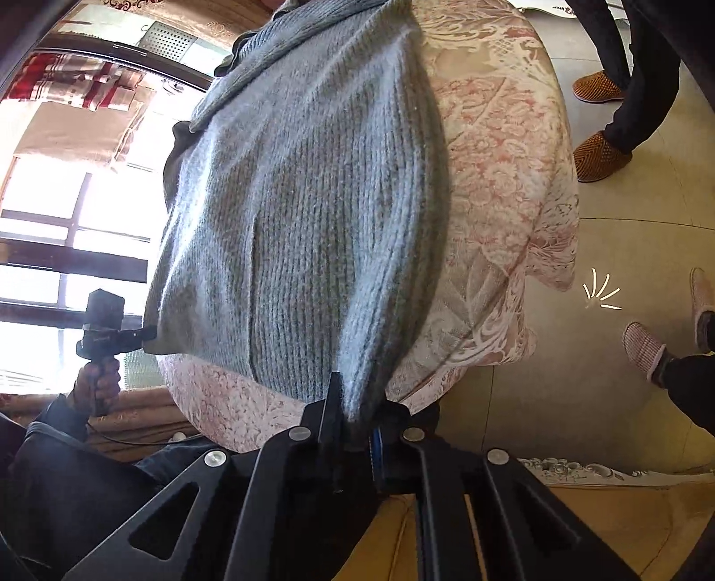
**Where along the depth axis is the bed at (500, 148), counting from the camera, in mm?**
115mm

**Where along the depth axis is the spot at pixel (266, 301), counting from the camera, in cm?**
18.2cm

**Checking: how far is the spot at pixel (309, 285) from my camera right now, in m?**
0.159m

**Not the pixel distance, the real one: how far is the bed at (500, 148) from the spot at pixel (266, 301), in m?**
0.175m

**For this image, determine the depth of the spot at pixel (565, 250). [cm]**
23.3cm

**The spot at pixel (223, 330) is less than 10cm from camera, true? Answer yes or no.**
No

